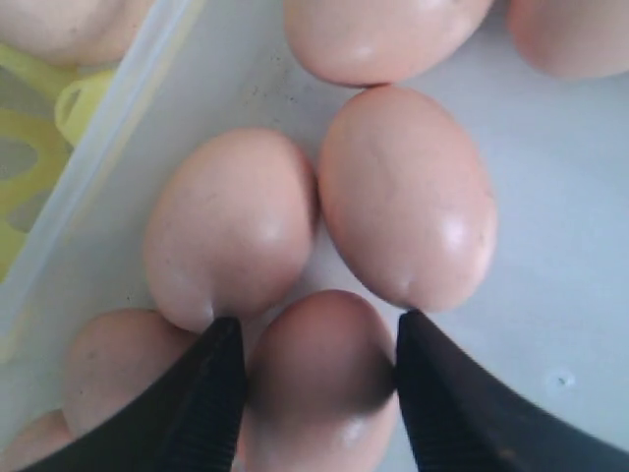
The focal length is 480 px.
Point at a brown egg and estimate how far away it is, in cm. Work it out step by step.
Location: (407, 201)
Edge pixels: (379, 88), (434, 310)
Size in pixels = sqrt((434 - 379)^2 + (310 - 88)^2) = 229 px
Real size: about 5.3 cm
Distance from the camera = focal length * real size / size in pixels = 480 * 5.3 / 229 = 11.1 cm
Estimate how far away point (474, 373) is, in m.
0.088
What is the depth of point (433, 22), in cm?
10.6
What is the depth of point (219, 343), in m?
0.100
